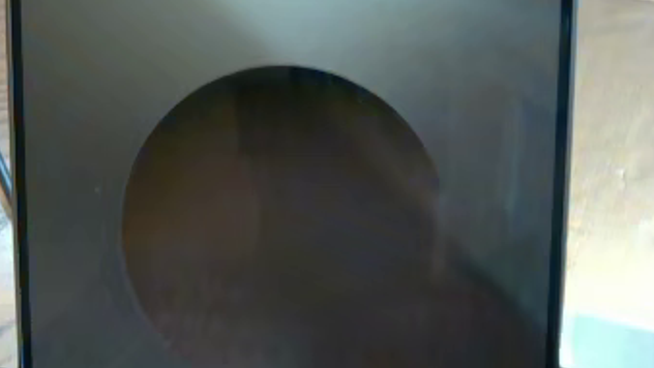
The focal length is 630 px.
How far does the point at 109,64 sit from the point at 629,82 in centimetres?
79.3

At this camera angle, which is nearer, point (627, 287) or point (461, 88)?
point (461, 88)

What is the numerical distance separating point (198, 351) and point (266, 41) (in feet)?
0.145

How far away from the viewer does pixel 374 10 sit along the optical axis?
0.272 feet

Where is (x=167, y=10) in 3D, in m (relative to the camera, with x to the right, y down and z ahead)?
(-0.021, -0.023, 0.082)

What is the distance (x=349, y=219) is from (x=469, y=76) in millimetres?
25

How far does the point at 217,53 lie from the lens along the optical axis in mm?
83

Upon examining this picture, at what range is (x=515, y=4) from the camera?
0.083 m

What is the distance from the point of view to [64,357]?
0.088 metres

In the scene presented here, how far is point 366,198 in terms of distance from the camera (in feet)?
0.282

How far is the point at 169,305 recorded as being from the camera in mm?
87

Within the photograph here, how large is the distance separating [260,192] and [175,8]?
0.088ft

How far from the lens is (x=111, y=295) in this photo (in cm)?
8.7

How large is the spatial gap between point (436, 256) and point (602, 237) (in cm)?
81.0

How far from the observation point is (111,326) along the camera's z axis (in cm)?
8.7

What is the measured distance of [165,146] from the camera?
0.084 m

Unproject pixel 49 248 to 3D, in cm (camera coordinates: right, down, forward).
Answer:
(-3.9, 0.9, 8.5)

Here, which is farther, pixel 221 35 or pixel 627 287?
pixel 627 287

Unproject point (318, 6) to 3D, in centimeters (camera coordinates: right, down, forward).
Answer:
(-0.1, -2.3, 8.3)
